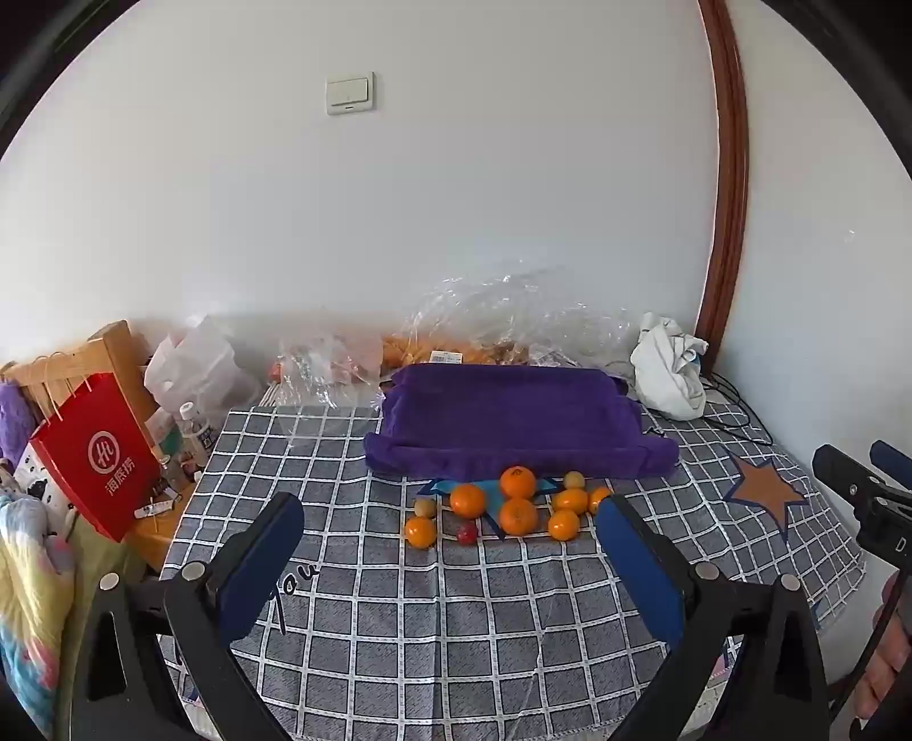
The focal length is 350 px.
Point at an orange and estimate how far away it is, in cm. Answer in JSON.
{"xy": [517, 482], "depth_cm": 37.5}
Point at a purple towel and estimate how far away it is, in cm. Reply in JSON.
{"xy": [463, 423], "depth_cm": 50.2}
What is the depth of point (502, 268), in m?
0.633
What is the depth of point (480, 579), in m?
0.304
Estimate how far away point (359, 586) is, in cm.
29.2
